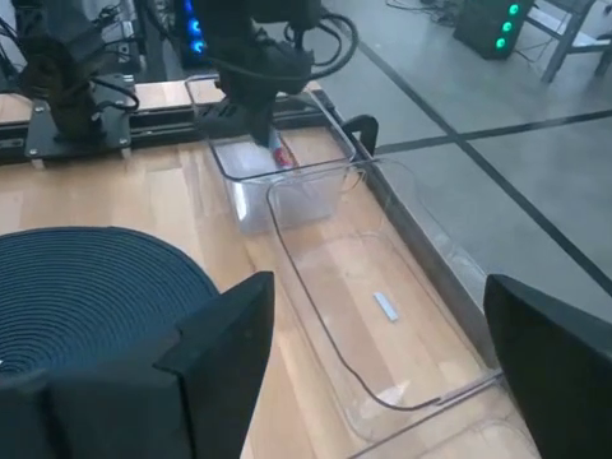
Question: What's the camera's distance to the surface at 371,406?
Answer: around 38cm

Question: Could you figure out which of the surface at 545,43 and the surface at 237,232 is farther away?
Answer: the surface at 545,43

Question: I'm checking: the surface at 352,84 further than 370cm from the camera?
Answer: no

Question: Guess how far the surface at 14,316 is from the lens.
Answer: around 42cm

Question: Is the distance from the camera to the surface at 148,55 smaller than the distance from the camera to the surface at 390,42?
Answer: yes

